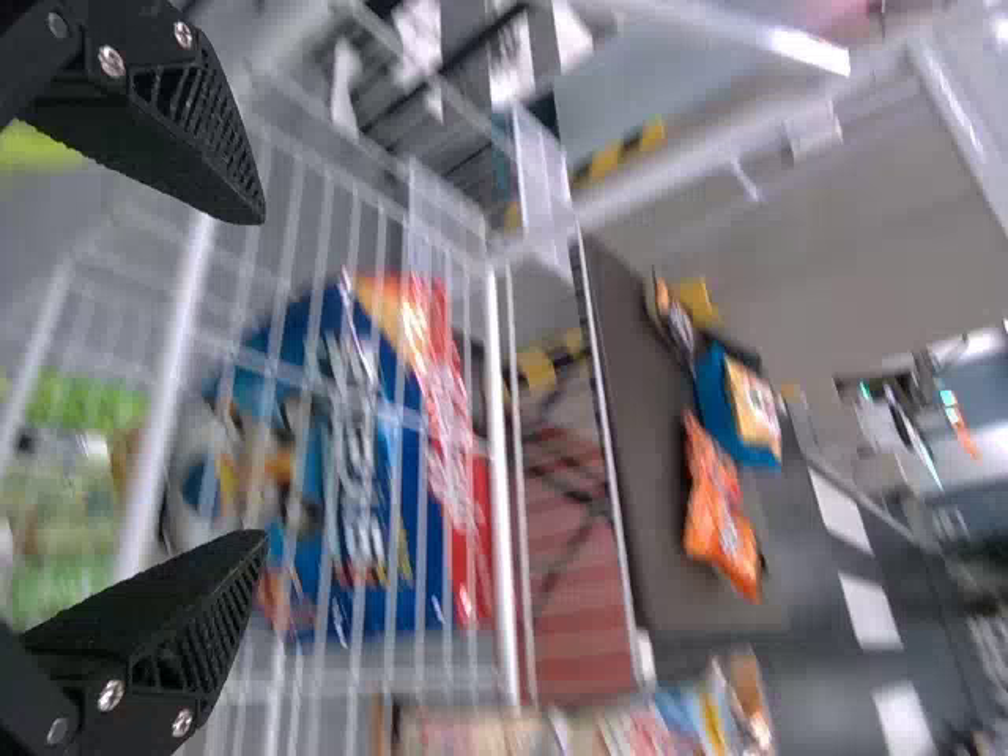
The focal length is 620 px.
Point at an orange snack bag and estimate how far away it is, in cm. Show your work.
Location: (718, 539)
Edge pixels: (683, 416), (732, 585)
Apparent size = √((732 - 683)² + (585 - 416)²) = 176 px
True size ≈ 34.2 cm
Distance from the camera = focal length × true size / apparent size = 620 × 34.2 / 176 = 120.5 cm
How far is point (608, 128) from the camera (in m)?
2.085
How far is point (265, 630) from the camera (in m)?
0.421
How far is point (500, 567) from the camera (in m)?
0.449
